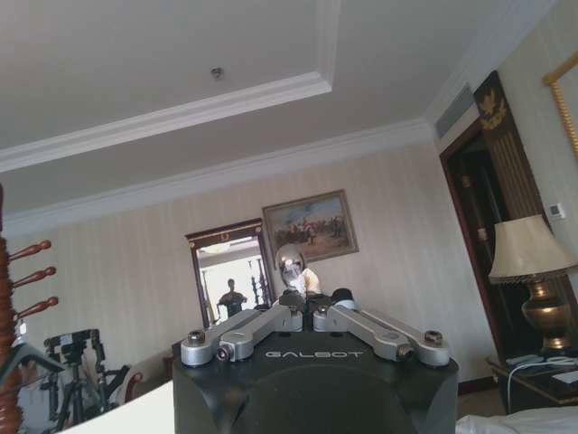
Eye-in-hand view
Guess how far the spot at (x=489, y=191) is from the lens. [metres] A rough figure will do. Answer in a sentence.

The photo places the spot at (x=489, y=191) at a depth of 3.1 m.

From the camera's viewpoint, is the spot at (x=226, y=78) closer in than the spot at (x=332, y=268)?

Yes.

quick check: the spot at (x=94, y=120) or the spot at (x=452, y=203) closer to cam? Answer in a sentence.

Of the spot at (x=94, y=120) and the spot at (x=452, y=203), the shallower in depth is the spot at (x=94, y=120).

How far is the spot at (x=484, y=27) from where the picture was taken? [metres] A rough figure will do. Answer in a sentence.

The camera is separated from the spot at (x=484, y=27) by 2.2 m.

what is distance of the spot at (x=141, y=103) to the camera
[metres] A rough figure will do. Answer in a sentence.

The spot at (x=141, y=103) lies at roughly 2.4 m from the camera.

